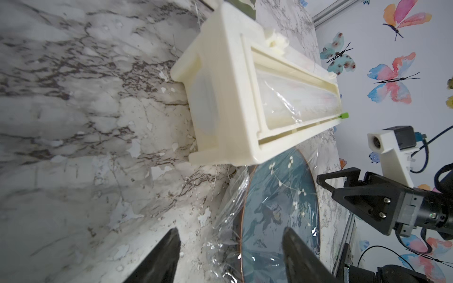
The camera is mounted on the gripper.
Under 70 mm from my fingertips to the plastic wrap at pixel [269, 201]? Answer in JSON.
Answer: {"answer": false}
